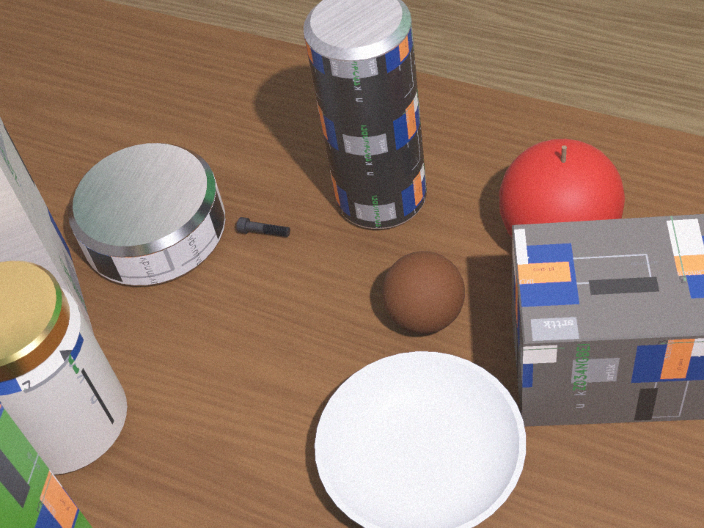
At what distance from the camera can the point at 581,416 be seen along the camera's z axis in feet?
1.674

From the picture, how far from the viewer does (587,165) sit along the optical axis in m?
0.540

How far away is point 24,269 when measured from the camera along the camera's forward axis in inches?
19.06

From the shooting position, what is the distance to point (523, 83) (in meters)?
1.789

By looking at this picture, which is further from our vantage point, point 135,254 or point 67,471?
point 135,254

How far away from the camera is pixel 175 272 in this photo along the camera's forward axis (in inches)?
23.36

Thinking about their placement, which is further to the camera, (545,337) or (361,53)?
(361,53)

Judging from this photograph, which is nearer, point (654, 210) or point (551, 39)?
point (654, 210)

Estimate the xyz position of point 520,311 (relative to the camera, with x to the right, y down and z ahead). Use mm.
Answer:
(75, 21, 472)

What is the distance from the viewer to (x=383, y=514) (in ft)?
1.613

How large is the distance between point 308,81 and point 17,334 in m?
0.297

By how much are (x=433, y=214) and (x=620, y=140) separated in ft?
0.398

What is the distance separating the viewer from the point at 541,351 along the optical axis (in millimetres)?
466

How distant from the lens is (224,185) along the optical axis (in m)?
0.643

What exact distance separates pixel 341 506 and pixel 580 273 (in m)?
0.151

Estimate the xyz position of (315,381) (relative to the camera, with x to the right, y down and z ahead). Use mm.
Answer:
(-19, 61, 550)

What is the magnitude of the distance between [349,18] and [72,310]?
19.1 cm
